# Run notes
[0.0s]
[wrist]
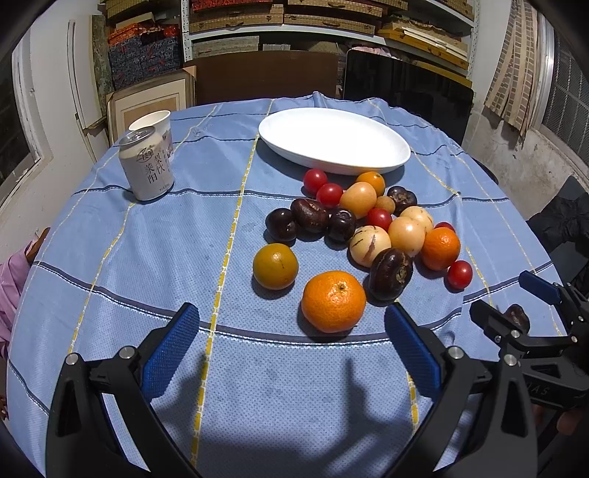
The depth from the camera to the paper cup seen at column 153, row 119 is 273 mm.
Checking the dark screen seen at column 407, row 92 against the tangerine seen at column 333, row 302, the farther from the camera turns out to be the dark screen.
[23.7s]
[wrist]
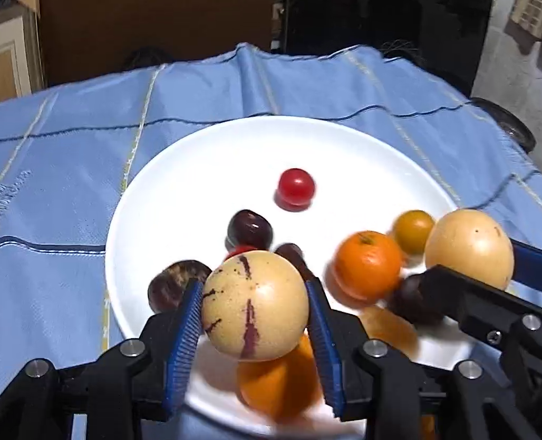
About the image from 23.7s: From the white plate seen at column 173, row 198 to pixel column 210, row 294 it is 146 mm.
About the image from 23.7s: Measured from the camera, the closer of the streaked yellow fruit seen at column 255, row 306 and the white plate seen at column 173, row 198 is the streaked yellow fruit.
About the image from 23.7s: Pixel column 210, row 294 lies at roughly 105 mm from the camera.
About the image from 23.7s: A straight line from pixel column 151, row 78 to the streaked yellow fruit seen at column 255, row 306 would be 387 mm long.
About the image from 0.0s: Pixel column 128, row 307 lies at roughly 166 mm from the camera.
